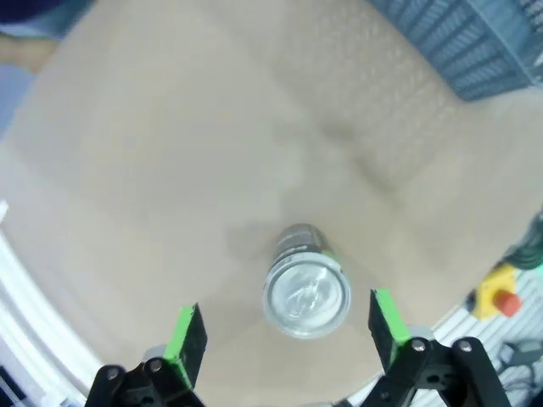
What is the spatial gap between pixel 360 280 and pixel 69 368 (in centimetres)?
44.0

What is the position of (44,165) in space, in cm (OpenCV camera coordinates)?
(-30.5, -7.0, 31.7)

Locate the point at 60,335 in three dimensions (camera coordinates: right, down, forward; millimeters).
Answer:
(-315, 169, 345)

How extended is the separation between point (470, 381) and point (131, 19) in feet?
1.412

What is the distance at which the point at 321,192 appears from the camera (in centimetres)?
30.8

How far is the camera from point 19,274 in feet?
1.106

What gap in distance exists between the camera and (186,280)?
32.8 cm

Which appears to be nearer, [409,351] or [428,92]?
[409,351]

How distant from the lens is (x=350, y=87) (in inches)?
11.42

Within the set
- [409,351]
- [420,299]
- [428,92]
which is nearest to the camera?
[409,351]

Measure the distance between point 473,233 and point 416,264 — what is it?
0.268 ft

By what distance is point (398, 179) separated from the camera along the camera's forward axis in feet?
0.992

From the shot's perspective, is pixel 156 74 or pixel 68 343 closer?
pixel 156 74

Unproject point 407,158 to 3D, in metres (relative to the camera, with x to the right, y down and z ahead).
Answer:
(0.136, -0.063, 0.299)

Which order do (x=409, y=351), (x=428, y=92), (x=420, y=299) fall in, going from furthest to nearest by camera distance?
(x=420, y=299)
(x=428, y=92)
(x=409, y=351)

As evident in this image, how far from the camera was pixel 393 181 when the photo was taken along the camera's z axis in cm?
30.3

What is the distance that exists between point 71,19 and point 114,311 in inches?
15.76

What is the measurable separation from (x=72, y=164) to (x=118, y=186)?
0.077 m

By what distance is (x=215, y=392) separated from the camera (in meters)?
0.348

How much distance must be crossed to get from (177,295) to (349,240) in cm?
20.1

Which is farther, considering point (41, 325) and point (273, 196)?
point (41, 325)

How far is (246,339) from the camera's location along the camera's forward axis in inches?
13.20

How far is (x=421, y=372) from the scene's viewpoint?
8.2cm
